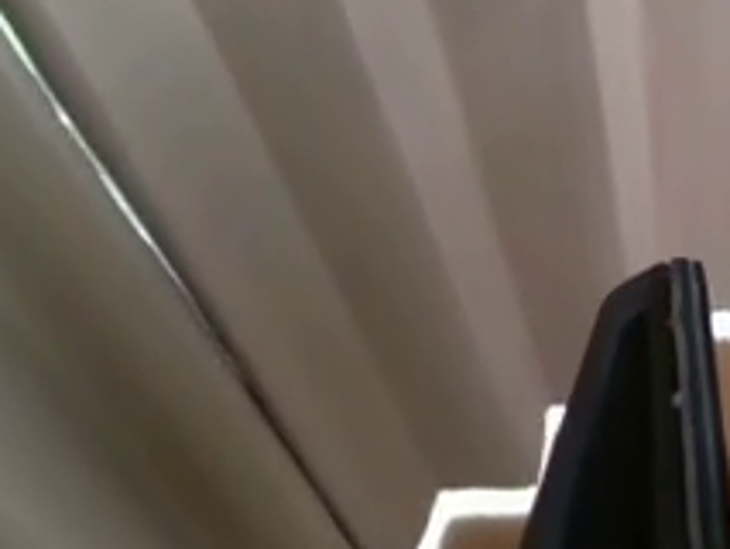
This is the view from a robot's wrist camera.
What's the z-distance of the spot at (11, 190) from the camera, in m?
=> 0.789
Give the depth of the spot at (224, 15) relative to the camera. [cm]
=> 77.1
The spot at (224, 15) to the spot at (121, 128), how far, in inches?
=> 4.0
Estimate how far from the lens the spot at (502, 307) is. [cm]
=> 107.4
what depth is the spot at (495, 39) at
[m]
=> 0.865
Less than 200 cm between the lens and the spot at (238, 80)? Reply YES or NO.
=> YES.
